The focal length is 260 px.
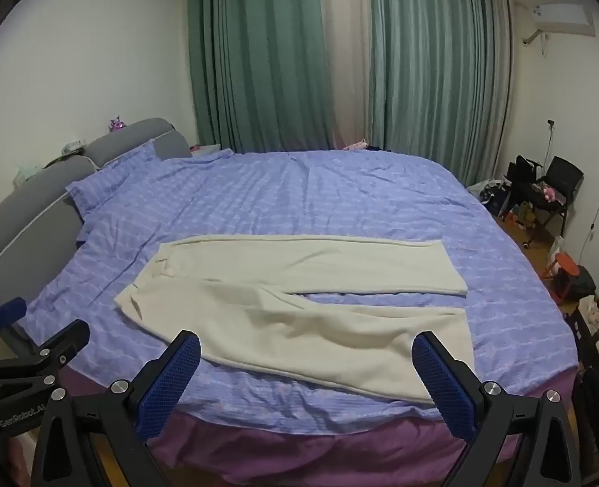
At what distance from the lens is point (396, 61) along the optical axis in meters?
1.808

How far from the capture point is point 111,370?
0.439m

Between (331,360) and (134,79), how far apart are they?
7.637 feet

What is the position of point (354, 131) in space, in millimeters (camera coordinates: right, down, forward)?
(526, -1091, 2311)

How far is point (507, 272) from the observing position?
2.115 feet

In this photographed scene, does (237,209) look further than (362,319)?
Yes

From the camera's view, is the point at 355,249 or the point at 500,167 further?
the point at 500,167

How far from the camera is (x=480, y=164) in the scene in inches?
88.94

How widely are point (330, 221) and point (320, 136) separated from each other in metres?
1.825

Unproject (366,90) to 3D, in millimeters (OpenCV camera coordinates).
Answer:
(621, -1447, 2063)

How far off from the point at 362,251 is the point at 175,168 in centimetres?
107.8

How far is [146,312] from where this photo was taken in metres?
0.567

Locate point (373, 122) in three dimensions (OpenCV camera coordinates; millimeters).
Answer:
(700, -1166, 2213)

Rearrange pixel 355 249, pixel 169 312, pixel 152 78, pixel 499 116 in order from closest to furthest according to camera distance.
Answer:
pixel 169 312, pixel 355 249, pixel 152 78, pixel 499 116

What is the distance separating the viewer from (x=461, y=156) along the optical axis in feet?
7.307

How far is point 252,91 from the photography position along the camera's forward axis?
7.166 ft

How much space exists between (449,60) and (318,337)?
267.8 cm

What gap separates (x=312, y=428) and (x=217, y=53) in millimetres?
2794

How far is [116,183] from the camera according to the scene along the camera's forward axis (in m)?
1.073

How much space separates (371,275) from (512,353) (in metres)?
0.435

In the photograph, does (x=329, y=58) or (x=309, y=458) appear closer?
(x=309, y=458)

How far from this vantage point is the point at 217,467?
409 mm

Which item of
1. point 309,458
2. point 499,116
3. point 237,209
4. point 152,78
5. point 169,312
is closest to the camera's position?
point 309,458
